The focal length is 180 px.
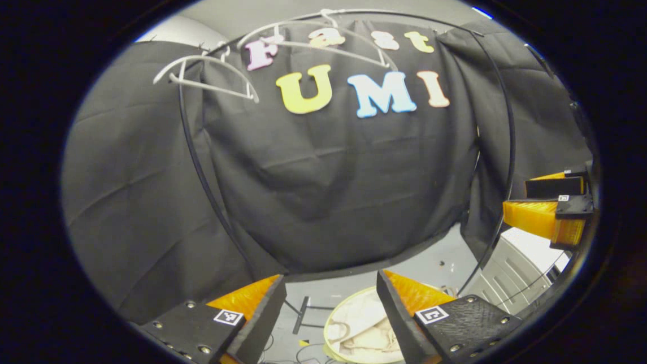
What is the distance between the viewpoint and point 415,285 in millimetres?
98

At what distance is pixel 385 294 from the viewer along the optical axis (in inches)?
4.07

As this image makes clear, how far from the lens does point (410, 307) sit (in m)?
0.074

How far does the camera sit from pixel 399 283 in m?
0.105

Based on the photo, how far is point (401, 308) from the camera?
2.92 inches

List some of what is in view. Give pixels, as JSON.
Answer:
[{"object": "laundry hamper", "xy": [334, 315]}]
